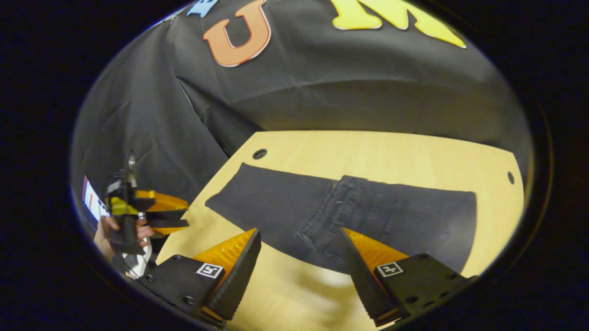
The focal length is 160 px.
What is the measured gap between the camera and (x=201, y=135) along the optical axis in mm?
708

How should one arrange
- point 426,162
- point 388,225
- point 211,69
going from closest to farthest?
1. point 388,225
2. point 426,162
3. point 211,69

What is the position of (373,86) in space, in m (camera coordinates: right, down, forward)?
(0.184, -0.212, 0.283)

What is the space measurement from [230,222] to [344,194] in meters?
0.282

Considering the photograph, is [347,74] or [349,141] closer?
[347,74]

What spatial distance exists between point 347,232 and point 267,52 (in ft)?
1.553

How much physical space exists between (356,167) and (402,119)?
19.9cm

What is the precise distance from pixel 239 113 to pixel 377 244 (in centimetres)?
63.6

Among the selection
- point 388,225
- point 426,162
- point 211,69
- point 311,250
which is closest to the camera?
point 388,225

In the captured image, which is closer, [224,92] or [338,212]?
[338,212]

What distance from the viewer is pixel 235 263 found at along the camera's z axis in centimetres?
7.7

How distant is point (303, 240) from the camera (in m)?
0.247

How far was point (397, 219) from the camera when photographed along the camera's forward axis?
0.199 metres

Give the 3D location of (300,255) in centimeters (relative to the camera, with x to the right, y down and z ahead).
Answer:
(0.9, 17.8, 23.0)

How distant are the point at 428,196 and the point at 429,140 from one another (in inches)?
9.38

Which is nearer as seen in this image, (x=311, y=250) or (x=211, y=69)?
(x=311, y=250)

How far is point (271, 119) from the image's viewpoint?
1.727ft

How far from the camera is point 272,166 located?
0.459 meters

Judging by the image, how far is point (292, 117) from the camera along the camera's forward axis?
481 millimetres

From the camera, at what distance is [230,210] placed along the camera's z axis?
0.373 metres

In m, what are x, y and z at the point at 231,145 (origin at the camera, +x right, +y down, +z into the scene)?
(-0.363, -0.128, 0.828)

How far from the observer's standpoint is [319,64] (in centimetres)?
29.8

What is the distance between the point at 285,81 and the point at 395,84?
28.7 cm
